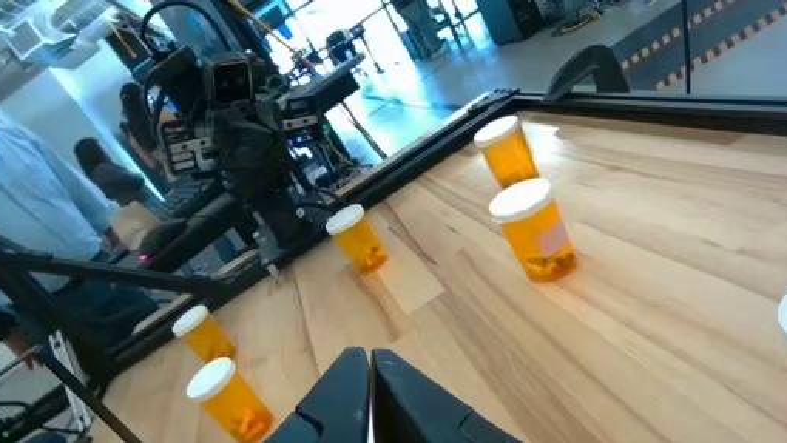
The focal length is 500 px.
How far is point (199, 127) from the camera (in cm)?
56.0
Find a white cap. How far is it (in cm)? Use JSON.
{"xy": [522, 199], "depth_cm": 35.5}
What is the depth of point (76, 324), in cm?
74.3
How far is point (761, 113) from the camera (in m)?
0.367
